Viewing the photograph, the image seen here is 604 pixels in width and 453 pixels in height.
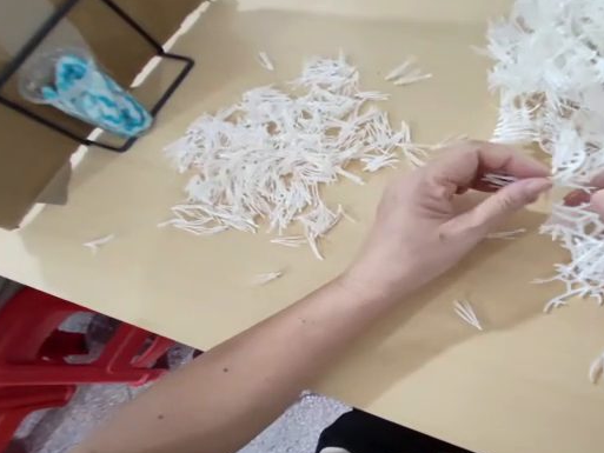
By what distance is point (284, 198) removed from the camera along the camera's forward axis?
0.329 meters

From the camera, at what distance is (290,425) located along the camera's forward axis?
951 millimetres

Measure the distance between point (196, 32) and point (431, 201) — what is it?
0.397m

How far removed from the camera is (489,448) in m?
0.193

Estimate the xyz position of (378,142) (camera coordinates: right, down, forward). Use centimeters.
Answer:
(6.8, -9.2, 32.0)

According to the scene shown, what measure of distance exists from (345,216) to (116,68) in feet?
1.036

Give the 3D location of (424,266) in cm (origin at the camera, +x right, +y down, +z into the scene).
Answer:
(7.2, 3.0, 20.2)

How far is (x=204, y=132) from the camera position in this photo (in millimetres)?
394

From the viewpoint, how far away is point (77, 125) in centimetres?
43.7

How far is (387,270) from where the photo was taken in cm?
20.9

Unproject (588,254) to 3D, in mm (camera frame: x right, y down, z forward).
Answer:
(180, 21, 200)

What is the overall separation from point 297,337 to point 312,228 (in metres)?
0.124

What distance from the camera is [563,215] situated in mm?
213

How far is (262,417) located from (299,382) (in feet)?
0.130

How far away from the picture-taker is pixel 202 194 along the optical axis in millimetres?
361

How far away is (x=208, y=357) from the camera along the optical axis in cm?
23.9
